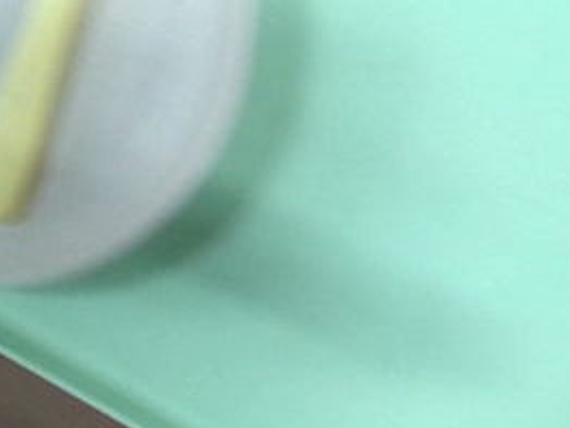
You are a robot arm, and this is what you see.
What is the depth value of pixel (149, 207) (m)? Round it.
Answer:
0.32 m
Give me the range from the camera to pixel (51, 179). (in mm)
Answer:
333 mm
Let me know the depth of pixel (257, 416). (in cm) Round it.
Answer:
33 cm
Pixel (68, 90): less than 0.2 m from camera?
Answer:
no
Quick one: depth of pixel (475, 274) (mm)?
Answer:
305 mm
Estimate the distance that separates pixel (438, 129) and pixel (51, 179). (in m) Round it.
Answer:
0.15 m
